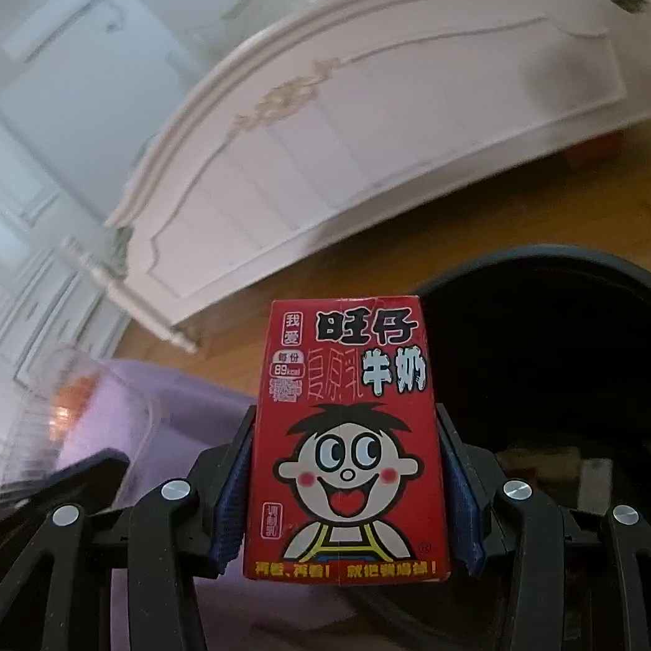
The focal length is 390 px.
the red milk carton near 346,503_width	1.9in
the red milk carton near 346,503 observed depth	3.5in
